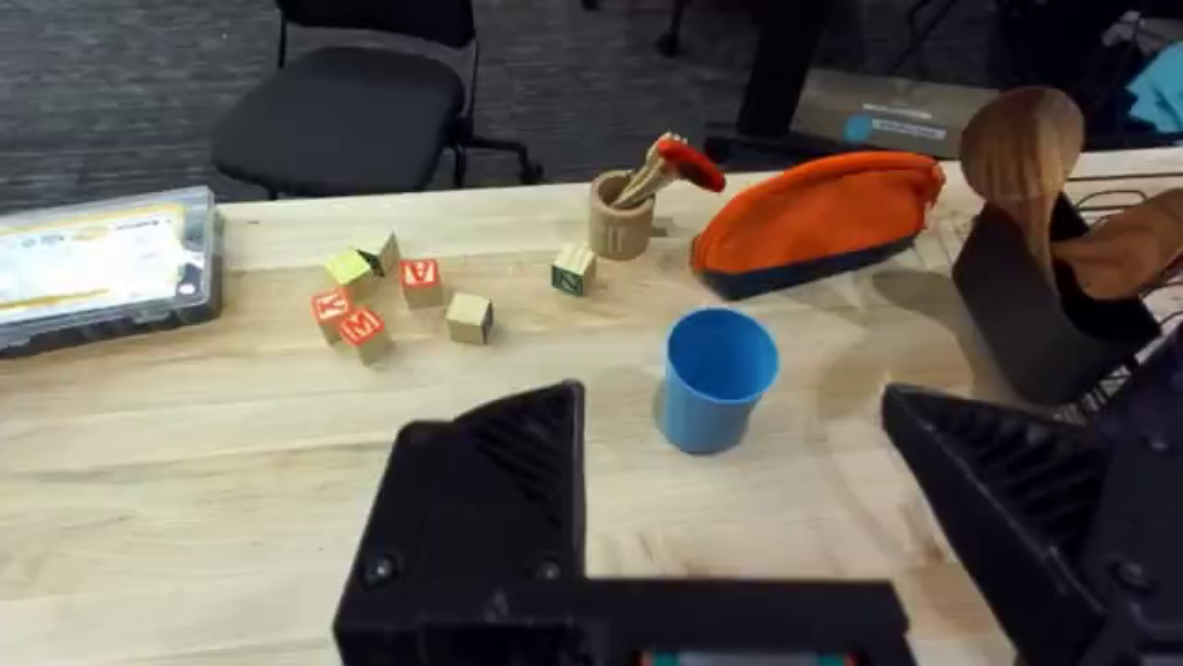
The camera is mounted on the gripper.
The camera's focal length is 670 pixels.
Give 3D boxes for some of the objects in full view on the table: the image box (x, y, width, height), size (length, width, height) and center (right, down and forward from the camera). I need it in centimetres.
1. blue plastic cup: [660, 307, 118, 148]; [7.6, 7.5, 10.4]; [8.8, 4.2, 49.3] cm
2. wooden alphabet block: [338, 307, 56, 57]; [3.3, 3.0, 3.2]; [-18.5, 0.6, 55.1] cm
3. wooden alphabet block: [445, 294, 49, 50]; [3.7, 2.8, 3.1]; [-10.1, -0.8, 56.4] cm
4. wooden alphabet block: [312, 289, 41, 55]; [3.3, 2.6, 3.1]; [-21.2, -1.1, 56.2] cm
5. wooden alphabet block: [399, 259, 46, 50]; [3.3, 3.1, 3.2]; [-14.7, -4.1, 58.5] cm
6. wooden alphabet block: [325, 250, 52, 52]; [3.4, 3.0, 3.2]; [-20.6, -4.5, 58.5] cm
7. wooden alphabet block: [551, 244, 44, 52]; [3.5, 3.2, 3.2]; [-1.5, -5.4, 59.9] cm
8. orange zipper pouch: [691, 152, 254, 148]; [22.5, 5.5, 9.7]; [19.9, -9.2, 59.5] cm
9. small wooden cup: [588, 170, 66, 91]; [6.0, 5.0, 5.7]; [2.2, -10.2, 61.9] cm

